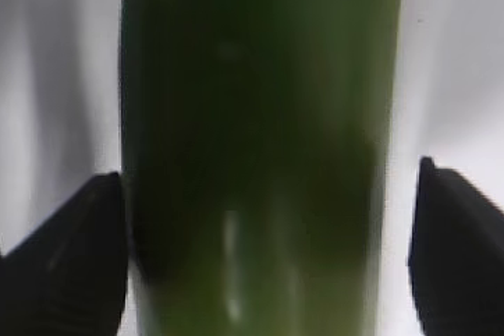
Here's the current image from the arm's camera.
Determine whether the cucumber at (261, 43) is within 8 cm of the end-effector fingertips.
yes
